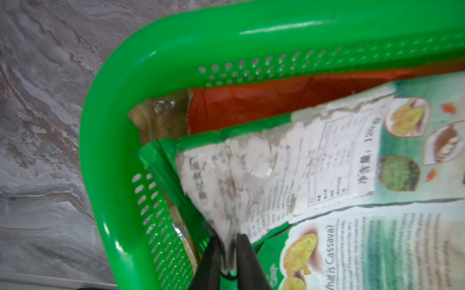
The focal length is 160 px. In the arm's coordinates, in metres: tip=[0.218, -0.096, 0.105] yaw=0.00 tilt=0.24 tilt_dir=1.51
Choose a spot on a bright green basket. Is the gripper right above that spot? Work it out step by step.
Bright green basket: pixel (113, 100)
Spot straight below the gripper: (228, 239)
Offset right in the picture ≈ -0.055 m
Offset up in the picture ≈ 0.074 m
Picture right, in the arm's axes = (cos(yaw), sin(yaw)) = (cos(0.00), sin(0.00)) = (1.000, 0.000)
Picture up, in the arm's axes = (-sin(yaw), cos(yaw)) = (0.000, 1.000)
Move = offset right × picture right + offset up × picture up = -0.055 × (1.000, 0.000) + 0.074 × (0.000, 1.000) = (-0.055, 0.074) m
New position = tip + move = (0.218, -0.096) + (-0.055, 0.074) = (0.163, -0.022) m
Distance to move = √((-0.055)² + 0.074²) = 0.092 m
Lined up (within 0.02 m)? 0.092 ≥ 0.02, so no
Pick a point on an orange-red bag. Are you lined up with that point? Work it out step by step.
Orange-red bag: pixel (251, 100)
Spot straight below the gripper: (228, 239)
Offset right in the picture ≈ 0.017 m
Offset up in the picture ≈ 0.075 m
Picture right, in the arm's axes = (cos(yaw), sin(yaw)) = (cos(0.00), sin(0.00)) = (1.000, 0.000)
Picture up, in the arm's axes = (-sin(yaw), cos(yaw)) = (0.000, 1.000)
Move = offset right × picture right + offset up × picture up = 0.017 × (1.000, 0.000) + 0.075 × (0.000, 1.000) = (0.017, 0.075) m
New position = tip + move = (0.218, -0.096) + (0.017, 0.075) = (0.235, -0.021) m
Distance to move = √(0.017² + 0.075²) = 0.077 m
Lined up (within 0.02 m)? 0.077 ≥ 0.02, so no
